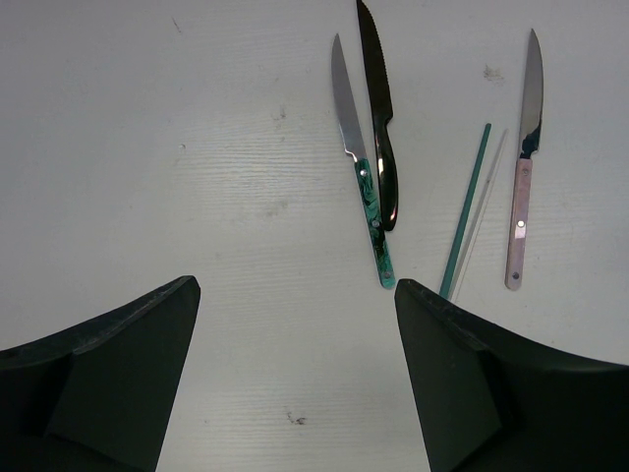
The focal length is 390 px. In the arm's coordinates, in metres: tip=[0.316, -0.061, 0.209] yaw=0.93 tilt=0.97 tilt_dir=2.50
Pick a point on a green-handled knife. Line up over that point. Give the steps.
Green-handled knife: pixel (344, 98)
Where the gripper would land: (306, 279)
Error right in the picture ≈ 0.034 m
Error up in the picture ≈ 0.163 m
Picture right, in the arm's axes = (cos(yaw), sin(yaw)) = (cos(0.93), sin(0.93)) = (0.598, 0.802)
Picture up, in the arm's axes = (-sin(yaw), cos(yaw)) = (-0.802, 0.598)
Move = error right * picture right + error up * picture up = 0.034 * (0.598, 0.802) + 0.163 * (-0.802, 0.598) = (-0.110, 0.125) m
New position = tip + move = (0.316, -0.061) + (-0.110, 0.125) = (0.206, 0.064) m
Distance to move = sqrt((-0.110)^2 + 0.125^2) = 0.167 m
Already lined up (within 0.02 m)? 0.167 >= 0.02, so no
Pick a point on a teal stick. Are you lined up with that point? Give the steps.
Teal stick: pixel (446, 284)
Where the gripper would land: (306, 279)
Error right in the picture ≈ 0.123 m
Error up in the picture ≈ -0.003 m
Picture right, in the arm's axes = (cos(yaw), sin(yaw)) = (cos(0.93), sin(0.93)) = (0.598, 0.802)
Picture up, in the arm's axes = (-sin(yaw), cos(yaw)) = (-0.802, 0.598)
Move = error right * picture right + error up * picture up = 0.123 * (0.598, 0.802) + (-0.003) * (-0.802, 0.598) = (0.076, 0.097) m
New position = tip + move = (0.316, -0.061) + (0.076, 0.097) = (0.392, 0.036) m
Distance to move = sqrt(0.076^2 + 0.097^2) = 0.123 m
Lined up (within 0.02 m)? 0.123 >= 0.02, so no
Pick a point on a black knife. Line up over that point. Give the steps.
Black knife: pixel (371, 51)
Where the gripper would land: (306, 279)
Error right in the picture ≈ 0.059 m
Error up in the picture ≈ 0.206 m
Picture right, in the arm's axes = (cos(yaw), sin(yaw)) = (cos(0.93), sin(0.93)) = (0.598, 0.802)
Picture up, in the arm's axes = (-sin(yaw), cos(yaw)) = (-0.802, 0.598)
Move = error right * picture right + error up * picture up = 0.059 * (0.598, 0.802) + 0.206 * (-0.802, 0.598) = (-0.130, 0.171) m
New position = tip + move = (0.316, -0.061) + (-0.130, 0.171) = (0.186, 0.110) m
Distance to move = sqrt((-0.130)^2 + 0.171^2) = 0.215 m
Already lined up (within 0.02 m)? 0.215 >= 0.02, so no
